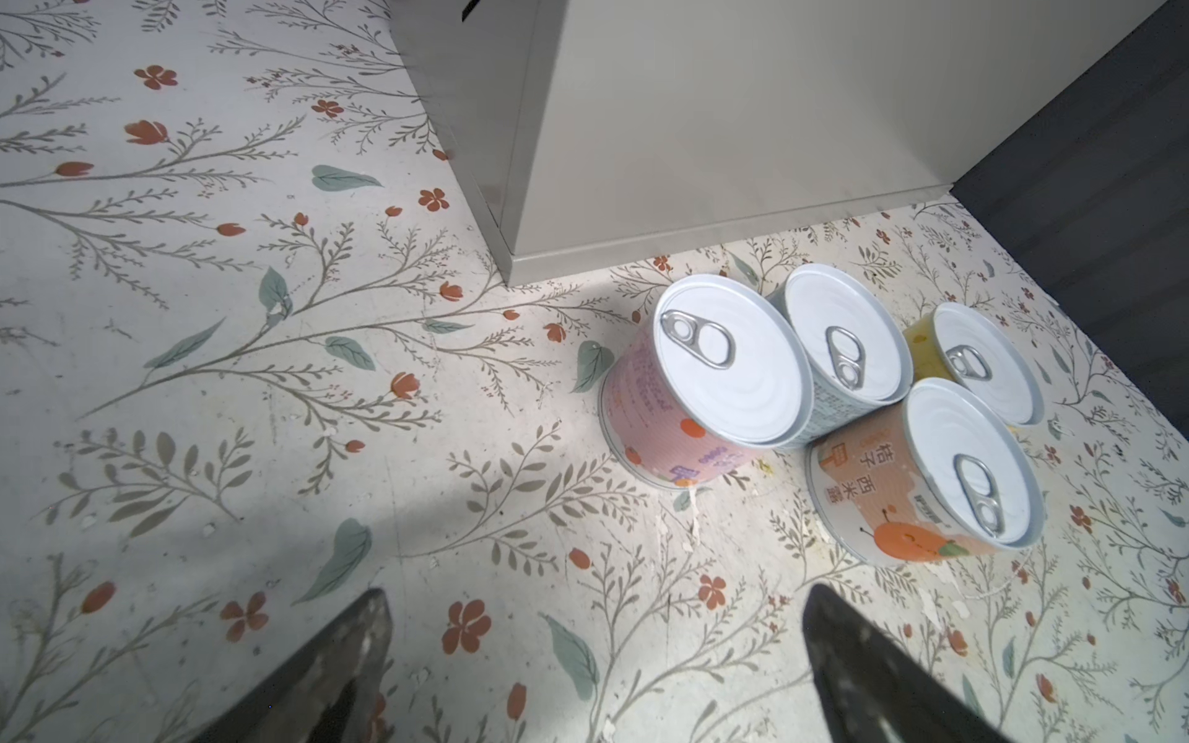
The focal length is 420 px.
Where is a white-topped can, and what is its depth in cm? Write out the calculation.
Location: (852, 338)
Edge pixels: (835, 268), (849, 421)
Apparent size = √((849 - 835)² + (421 - 268)²) = 154 px
Actual size ≈ 7.9 cm
Distance from the camera = focal length · actual size / apparent size = 420 · 7.9 / 154 = 21.5 cm
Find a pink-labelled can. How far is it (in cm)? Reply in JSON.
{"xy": [708, 391], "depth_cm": 15.9}
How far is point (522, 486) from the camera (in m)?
0.179
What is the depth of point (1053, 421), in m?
0.344
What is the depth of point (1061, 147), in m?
0.470
